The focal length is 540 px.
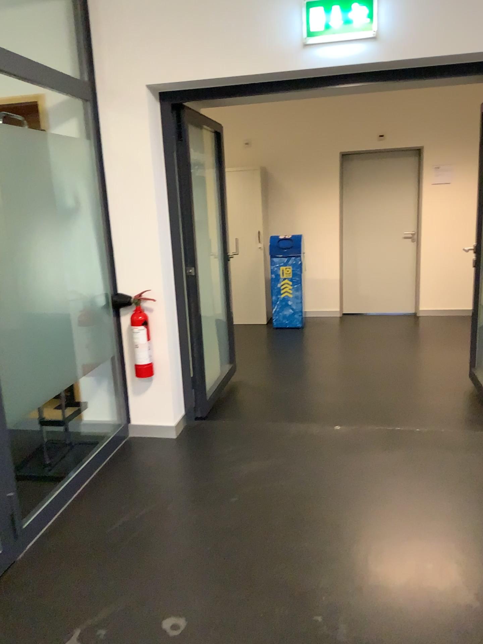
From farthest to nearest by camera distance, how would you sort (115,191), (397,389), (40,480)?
(397,389) → (115,191) → (40,480)

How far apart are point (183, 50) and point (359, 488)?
2.42 meters

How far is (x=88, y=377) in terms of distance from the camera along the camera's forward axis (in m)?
3.34

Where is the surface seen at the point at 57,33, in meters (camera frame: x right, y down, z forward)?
(-1.02, -1.57, 2.98)

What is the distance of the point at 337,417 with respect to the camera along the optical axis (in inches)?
140

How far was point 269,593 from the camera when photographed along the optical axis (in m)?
1.96

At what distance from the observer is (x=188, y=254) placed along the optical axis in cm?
339

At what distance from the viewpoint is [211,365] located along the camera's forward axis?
4.19m

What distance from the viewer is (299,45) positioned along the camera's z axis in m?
2.69

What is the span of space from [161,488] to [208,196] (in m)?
2.19

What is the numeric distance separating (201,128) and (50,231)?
153cm

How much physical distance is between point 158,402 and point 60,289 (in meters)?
1.01

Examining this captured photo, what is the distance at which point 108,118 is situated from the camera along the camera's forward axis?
2.96 meters

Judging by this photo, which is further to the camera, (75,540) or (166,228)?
(166,228)

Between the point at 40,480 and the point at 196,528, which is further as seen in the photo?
the point at 40,480

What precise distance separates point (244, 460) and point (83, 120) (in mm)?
2108

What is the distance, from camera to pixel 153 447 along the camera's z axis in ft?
10.5

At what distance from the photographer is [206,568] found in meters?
2.12

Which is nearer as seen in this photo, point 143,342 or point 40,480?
point 40,480

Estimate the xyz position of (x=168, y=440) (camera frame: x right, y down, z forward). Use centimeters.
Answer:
(-44, 77, 330)

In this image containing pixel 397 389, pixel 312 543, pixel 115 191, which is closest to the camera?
pixel 312 543

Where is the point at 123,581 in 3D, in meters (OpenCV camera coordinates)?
(-0.45, 1.03, 2.07)

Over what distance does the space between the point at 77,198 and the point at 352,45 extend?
5.58ft
